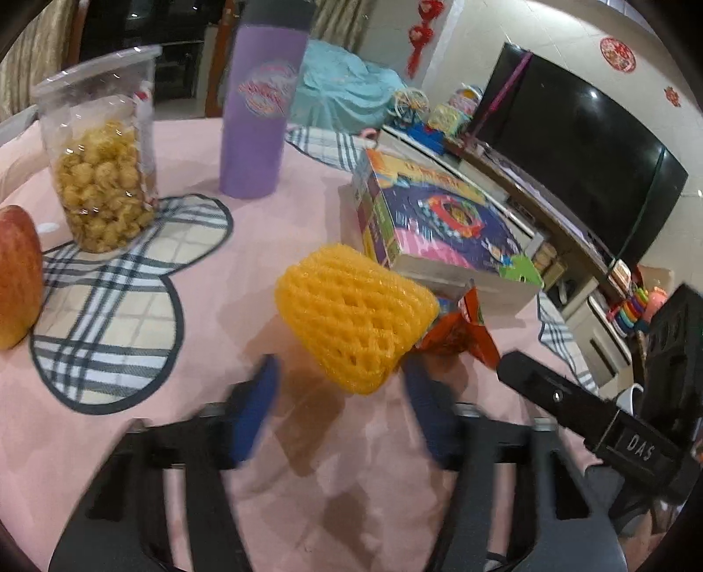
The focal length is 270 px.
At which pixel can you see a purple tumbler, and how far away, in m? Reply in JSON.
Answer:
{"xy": [259, 110], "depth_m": 0.175}

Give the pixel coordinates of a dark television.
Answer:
[584,154]

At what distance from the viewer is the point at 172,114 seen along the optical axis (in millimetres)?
1791

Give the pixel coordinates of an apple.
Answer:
(17, 277)

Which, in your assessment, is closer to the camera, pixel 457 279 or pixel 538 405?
pixel 538 405

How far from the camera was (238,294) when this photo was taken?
163 millimetres

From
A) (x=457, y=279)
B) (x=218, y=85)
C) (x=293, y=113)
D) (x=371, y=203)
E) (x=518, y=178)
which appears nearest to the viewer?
(x=457, y=279)

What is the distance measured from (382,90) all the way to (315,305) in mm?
1801

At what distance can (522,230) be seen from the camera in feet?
3.452

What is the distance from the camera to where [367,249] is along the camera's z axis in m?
0.225

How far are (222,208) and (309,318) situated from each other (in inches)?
6.24

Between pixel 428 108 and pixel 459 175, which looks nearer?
pixel 459 175

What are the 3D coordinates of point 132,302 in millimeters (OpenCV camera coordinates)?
(-128, 7, 132)

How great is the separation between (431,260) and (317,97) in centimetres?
154.8

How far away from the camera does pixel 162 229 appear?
0.179 metres

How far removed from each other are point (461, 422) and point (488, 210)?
28.8 centimetres

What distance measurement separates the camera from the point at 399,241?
0.175m

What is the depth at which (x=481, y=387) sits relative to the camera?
0.165 metres

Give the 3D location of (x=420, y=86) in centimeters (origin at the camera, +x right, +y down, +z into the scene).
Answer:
(56.4, -141.2, 142.8)

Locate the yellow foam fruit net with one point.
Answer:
[356,317]

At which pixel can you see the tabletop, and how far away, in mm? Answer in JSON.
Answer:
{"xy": [129, 414], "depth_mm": 93}

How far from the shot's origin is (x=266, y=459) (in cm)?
10.5
